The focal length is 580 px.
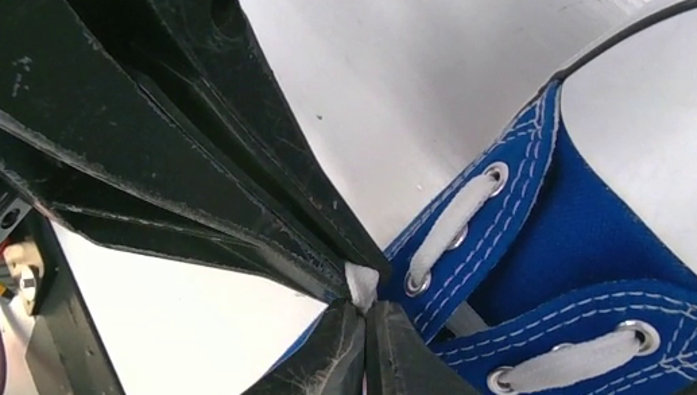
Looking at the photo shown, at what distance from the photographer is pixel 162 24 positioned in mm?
102

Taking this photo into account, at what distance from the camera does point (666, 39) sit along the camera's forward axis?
0.120 metres

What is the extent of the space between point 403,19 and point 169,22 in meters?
0.128

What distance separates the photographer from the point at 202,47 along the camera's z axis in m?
0.110

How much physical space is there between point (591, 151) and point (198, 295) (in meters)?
0.244

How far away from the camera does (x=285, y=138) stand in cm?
12.6

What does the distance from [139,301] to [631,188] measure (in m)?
0.321

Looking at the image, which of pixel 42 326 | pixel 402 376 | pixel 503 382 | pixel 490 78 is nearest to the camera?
pixel 402 376

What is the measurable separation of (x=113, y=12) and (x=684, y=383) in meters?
0.139

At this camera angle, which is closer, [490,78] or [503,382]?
[503,382]

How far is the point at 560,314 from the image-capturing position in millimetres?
132

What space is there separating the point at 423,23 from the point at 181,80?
0.121 meters

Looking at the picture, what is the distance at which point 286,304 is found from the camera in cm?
26.8

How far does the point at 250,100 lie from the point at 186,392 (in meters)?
0.263

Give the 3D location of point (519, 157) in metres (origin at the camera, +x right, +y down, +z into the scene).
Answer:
(0.041, -0.010, 0.138)

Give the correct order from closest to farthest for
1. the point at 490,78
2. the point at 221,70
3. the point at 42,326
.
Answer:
the point at 221,70 → the point at 490,78 → the point at 42,326

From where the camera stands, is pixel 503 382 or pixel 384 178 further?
pixel 384 178

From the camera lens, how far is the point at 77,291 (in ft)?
1.438

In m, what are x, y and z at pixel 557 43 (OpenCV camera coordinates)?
(0.063, -0.046, 0.175)

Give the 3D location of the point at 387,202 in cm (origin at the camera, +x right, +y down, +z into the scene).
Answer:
(1.5, 0.2, 22.3)

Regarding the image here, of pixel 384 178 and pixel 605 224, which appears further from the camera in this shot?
pixel 384 178

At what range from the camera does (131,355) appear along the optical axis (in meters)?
0.382

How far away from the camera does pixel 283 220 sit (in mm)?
128
